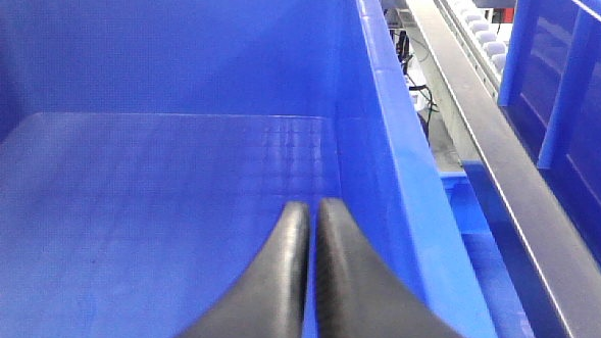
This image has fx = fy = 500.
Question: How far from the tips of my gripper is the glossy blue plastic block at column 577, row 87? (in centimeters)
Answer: 32.2 cm

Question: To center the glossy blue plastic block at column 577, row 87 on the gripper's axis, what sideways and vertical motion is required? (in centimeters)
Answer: 19.7 cm right, 5.1 cm down

